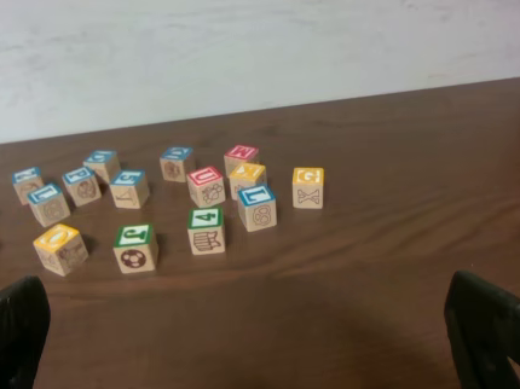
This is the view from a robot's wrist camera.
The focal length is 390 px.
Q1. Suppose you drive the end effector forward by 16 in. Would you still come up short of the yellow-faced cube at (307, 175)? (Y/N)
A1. N

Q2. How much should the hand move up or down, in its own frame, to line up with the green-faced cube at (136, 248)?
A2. 5.0 in down

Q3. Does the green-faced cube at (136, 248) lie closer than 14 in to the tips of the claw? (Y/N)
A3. Y

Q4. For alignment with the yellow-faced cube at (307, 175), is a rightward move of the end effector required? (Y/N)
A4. Y

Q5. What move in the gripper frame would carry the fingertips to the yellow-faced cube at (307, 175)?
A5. 2.6 in to the right / 3.9 in down / 11.2 in forward

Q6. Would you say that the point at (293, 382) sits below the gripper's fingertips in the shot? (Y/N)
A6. Y

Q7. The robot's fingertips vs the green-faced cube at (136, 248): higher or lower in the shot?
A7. lower

